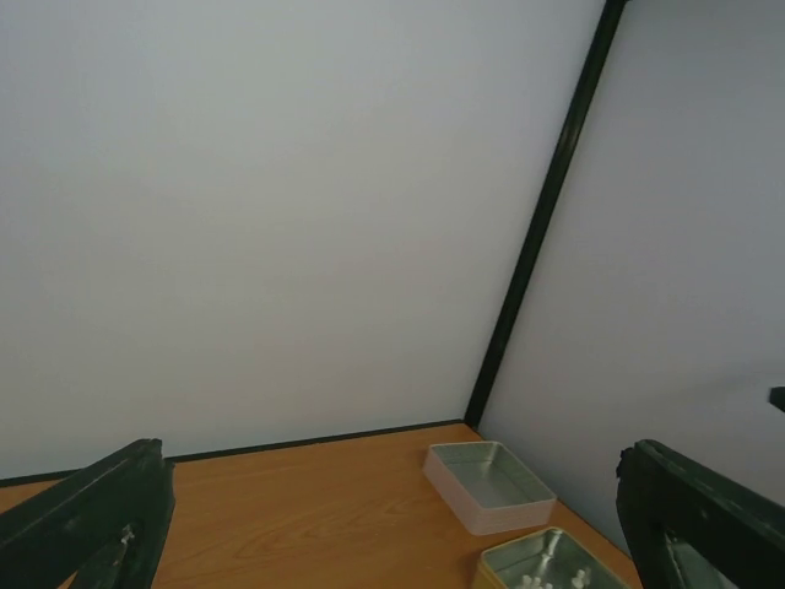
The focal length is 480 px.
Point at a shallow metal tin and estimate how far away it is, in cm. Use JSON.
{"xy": [486, 485], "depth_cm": 88.7}
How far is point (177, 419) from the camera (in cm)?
75.2
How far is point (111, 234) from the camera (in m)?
0.609
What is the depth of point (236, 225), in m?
0.694
